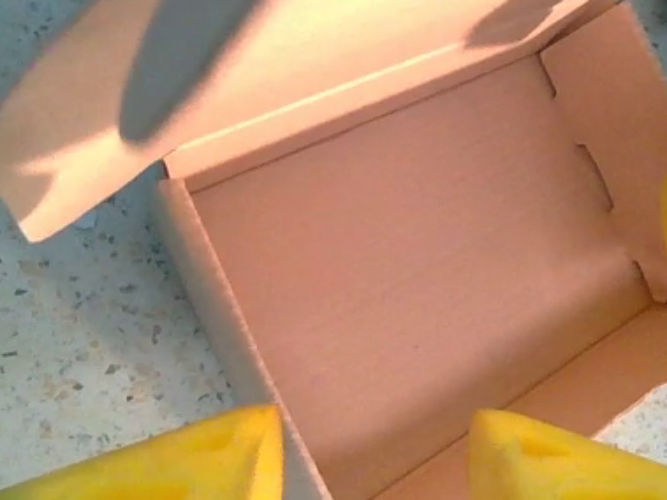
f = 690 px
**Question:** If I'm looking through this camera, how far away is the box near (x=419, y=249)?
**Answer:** Looks like 212 mm.

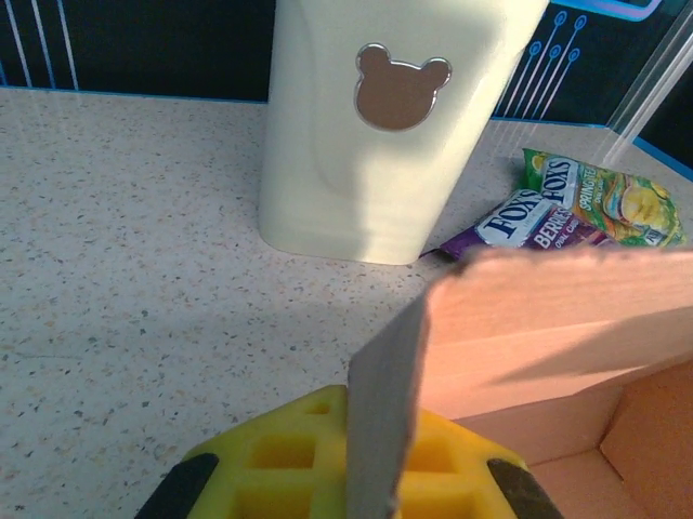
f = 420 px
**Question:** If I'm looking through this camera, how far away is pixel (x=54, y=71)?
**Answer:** Looks like 390 mm.

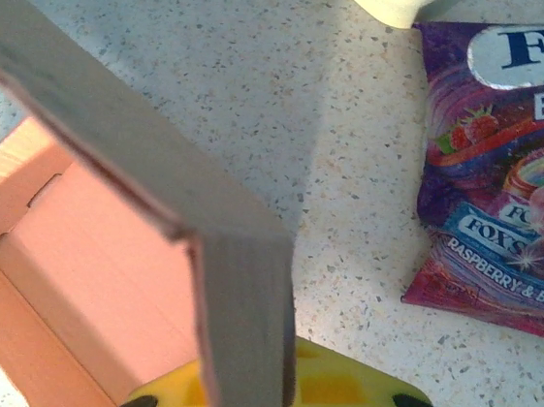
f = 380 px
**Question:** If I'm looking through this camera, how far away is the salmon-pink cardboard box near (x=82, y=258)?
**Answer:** Looks like 206 mm.

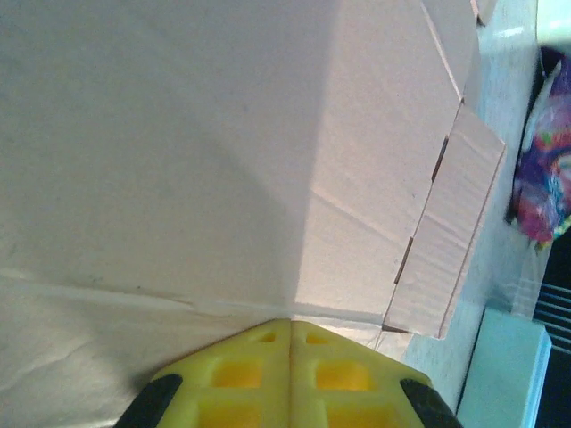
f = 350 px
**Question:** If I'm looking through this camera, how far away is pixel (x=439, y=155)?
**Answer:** Looks like 155 mm.

